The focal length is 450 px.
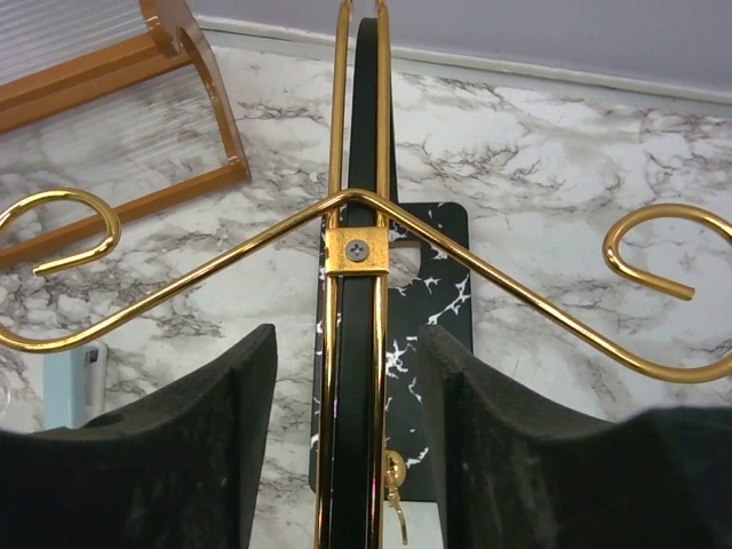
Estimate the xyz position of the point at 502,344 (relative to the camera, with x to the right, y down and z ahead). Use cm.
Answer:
(12.2, 6.2, 40.7)

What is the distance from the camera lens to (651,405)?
0.38 m

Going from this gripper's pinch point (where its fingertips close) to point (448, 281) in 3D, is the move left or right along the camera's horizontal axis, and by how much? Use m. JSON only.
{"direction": "right", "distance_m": 0.080}

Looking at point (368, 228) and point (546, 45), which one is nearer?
point (368, 228)

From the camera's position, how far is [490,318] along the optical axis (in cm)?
41.5

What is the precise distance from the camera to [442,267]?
1.351 feet

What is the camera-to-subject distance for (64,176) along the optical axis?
501 mm

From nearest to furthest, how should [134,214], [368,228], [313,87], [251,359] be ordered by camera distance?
[251,359]
[368,228]
[134,214]
[313,87]

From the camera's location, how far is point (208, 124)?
50.2cm

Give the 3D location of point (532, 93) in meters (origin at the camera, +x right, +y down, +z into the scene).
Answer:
(0.175, -0.195, 0.475)

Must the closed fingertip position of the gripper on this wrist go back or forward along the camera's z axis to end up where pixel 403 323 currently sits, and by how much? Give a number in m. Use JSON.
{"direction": "forward", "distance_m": 0.252}

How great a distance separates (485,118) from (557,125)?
7.4cm

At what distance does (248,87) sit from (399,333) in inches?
13.11

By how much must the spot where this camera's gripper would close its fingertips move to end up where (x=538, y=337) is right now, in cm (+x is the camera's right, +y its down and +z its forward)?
(16.0, 3.7, 25.7)

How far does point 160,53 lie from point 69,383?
28.7cm

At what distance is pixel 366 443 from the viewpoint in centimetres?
12.8

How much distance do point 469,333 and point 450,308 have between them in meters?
0.03

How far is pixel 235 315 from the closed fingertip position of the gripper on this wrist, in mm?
315

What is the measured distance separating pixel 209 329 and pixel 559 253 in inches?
13.54

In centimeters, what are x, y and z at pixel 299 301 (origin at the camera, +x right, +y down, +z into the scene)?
(-6.7, 2.4, 43.6)

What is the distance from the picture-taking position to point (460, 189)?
0.45 meters

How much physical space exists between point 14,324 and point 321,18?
0.47m

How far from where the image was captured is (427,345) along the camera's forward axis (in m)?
0.13

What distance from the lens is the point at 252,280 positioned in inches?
17.58

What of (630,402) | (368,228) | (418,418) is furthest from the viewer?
(630,402)

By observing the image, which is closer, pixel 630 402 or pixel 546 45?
pixel 630 402
